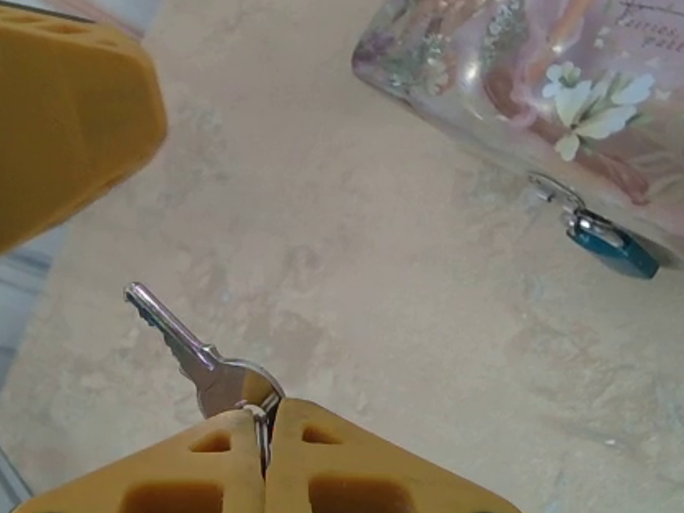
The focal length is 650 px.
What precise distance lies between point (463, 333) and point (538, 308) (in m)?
0.037

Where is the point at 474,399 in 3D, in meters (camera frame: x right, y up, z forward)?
(0.057, -0.062, 0.297)

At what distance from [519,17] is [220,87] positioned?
1.183 feet

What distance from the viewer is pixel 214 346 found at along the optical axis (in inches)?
17.10

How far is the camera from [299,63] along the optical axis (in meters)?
0.475

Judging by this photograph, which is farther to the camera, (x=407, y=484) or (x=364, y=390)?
(x=364, y=390)

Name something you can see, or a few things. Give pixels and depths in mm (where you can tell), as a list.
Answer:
- key (179,345)
- padlock (611,243): 233 mm

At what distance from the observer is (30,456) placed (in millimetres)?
569

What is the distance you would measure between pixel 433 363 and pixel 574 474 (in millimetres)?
78

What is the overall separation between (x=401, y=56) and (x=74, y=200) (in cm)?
17.7

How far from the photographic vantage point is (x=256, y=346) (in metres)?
0.406

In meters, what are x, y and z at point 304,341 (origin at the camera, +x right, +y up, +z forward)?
(-0.023, -0.049, 0.378)

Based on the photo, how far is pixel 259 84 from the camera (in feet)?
1.647

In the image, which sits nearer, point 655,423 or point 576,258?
point 655,423

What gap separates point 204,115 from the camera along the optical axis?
0.549 metres

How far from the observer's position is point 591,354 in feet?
0.883

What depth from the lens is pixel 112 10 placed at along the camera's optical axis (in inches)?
29.44

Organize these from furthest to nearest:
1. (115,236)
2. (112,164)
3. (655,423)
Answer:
(115,236) > (655,423) > (112,164)
